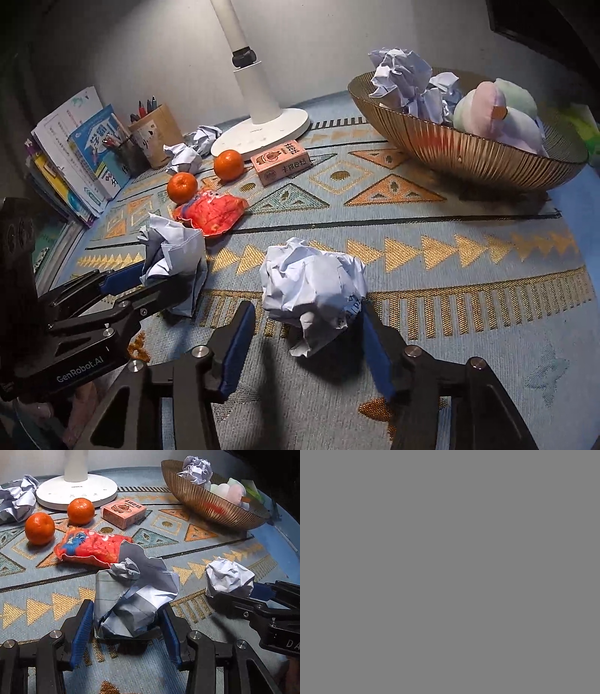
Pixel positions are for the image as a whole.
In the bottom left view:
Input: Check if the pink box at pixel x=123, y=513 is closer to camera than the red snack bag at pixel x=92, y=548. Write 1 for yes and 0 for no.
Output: 0
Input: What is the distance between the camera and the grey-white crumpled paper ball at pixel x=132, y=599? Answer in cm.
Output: Roughly 11.1 cm.
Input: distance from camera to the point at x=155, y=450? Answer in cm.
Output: Roughly 36.0 cm.
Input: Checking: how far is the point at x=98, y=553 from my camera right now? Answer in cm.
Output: Roughly 15.5 cm.
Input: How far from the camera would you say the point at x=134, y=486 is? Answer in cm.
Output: Roughly 33.9 cm.
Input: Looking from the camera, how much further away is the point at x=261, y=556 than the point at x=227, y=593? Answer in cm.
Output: Roughly 13.9 cm.
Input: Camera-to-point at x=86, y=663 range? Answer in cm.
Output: Roughly 10.6 cm.
